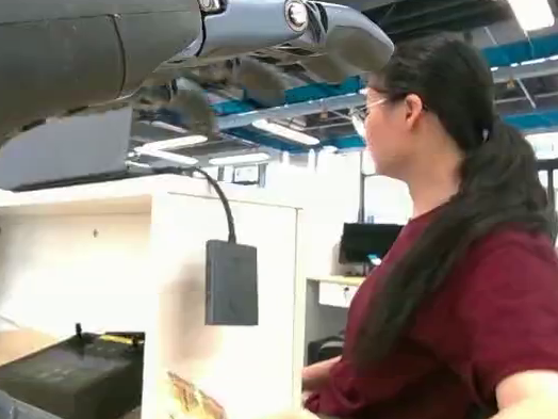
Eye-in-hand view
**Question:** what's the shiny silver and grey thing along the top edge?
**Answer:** part of a robot hand

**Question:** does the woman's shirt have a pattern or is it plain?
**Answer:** plain, solid maroon

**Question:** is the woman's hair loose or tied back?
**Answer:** it's tied back in a ponytail.

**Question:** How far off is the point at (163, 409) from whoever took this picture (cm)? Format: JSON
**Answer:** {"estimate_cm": 39.2}

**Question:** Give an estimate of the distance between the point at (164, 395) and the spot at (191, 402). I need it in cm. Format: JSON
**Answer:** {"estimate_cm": 2.6}

